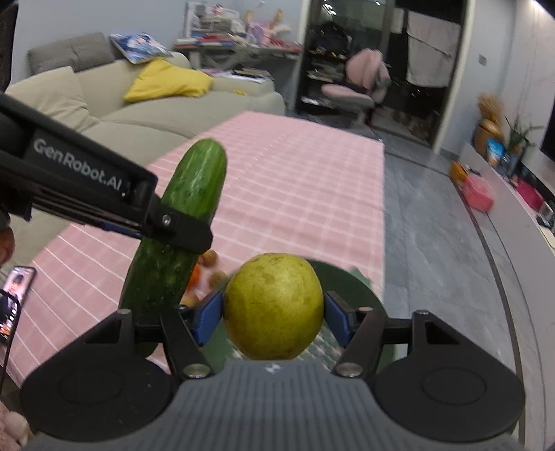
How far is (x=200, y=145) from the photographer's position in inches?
6.38

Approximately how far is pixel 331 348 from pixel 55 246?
1.662 ft

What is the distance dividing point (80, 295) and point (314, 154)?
0.694 meters

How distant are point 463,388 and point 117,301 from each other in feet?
1.260

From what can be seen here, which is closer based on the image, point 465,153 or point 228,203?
point 228,203

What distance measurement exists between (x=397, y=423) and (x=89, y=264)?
455mm

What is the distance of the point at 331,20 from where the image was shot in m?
2.050

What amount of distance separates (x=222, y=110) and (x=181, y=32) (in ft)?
4.191

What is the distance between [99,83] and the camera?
0.922 meters

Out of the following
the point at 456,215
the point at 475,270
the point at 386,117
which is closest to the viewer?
the point at 475,270

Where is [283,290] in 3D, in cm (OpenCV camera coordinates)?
(0.4, 2.7, 11.8)

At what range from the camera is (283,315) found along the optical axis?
114mm

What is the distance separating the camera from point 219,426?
0.120 ft

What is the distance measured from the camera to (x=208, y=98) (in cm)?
116.7

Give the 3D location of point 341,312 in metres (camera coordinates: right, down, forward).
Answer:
(0.029, 0.034, 0.105)

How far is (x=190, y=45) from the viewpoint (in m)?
1.502

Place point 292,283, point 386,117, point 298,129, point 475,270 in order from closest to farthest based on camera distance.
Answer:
point 292,283, point 298,129, point 475,270, point 386,117

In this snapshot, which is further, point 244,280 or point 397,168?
point 397,168

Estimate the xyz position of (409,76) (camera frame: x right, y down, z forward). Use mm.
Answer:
(1711, -1974, 2526)

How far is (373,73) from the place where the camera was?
1761 millimetres

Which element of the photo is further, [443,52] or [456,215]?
[443,52]

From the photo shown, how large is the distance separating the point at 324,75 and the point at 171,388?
2.889 m

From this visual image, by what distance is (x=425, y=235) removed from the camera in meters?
1.202
